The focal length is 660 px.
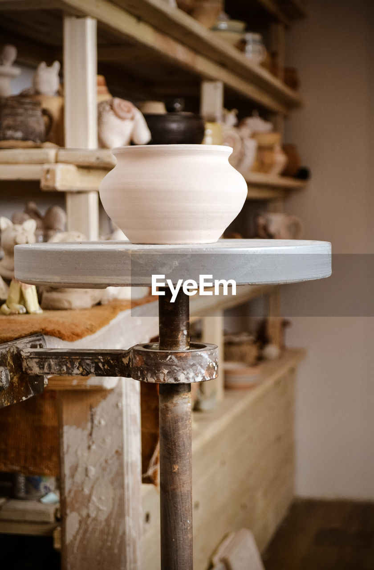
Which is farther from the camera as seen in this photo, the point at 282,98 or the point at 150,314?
the point at 282,98

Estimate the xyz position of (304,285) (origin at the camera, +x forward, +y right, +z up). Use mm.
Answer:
(3361, 599, -3)

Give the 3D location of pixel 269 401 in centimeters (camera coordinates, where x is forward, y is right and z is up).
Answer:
(289, 36, -51)

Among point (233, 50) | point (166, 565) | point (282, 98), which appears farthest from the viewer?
point (282, 98)

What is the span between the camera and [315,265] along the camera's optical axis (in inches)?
29.4

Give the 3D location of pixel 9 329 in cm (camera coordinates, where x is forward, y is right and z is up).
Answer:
(101, -27, -7)

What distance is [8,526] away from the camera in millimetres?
1636

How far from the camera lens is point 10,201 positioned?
201 cm

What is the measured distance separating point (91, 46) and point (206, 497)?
55.5 inches

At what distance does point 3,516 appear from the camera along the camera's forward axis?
5.36ft

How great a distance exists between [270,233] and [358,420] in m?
1.13

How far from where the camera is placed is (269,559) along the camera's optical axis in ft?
8.97

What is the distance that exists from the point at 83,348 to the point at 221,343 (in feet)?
5.30

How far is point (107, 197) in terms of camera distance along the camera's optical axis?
82cm

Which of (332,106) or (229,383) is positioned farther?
(332,106)

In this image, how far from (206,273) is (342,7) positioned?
9.95 feet

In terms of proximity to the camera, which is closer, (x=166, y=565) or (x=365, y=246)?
(x=166, y=565)

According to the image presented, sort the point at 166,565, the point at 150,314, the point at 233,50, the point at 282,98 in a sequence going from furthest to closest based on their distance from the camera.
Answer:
the point at 282,98 > the point at 233,50 > the point at 150,314 > the point at 166,565

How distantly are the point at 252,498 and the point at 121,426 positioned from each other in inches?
60.6

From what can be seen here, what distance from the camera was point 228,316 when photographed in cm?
342

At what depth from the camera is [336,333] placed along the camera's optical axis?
11.1 ft

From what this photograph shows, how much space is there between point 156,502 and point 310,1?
263 cm

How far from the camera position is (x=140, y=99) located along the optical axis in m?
2.72
